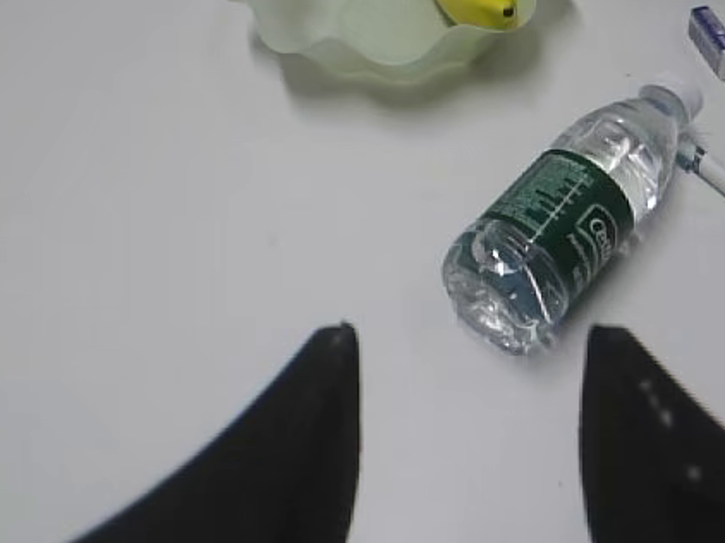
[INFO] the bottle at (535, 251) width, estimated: 5.6 cm
